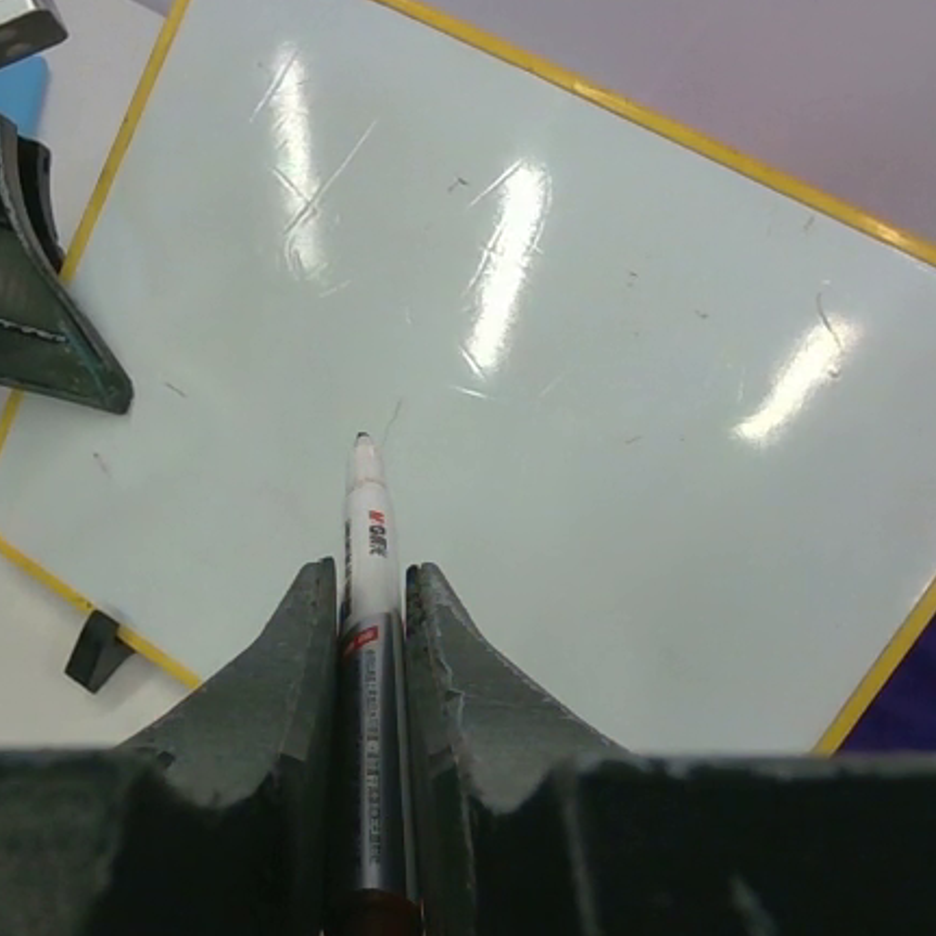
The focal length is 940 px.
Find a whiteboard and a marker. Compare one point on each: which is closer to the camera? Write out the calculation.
Whiteboard: at (711, 405), depth ≈ 31.6 cm
Marker: at (372, 915), depth ≈ 8.7 cm
Depths: 8.7 < 31.6
Answer: marker
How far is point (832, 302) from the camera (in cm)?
30.2
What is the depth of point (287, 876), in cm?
7.3
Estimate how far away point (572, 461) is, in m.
0.33
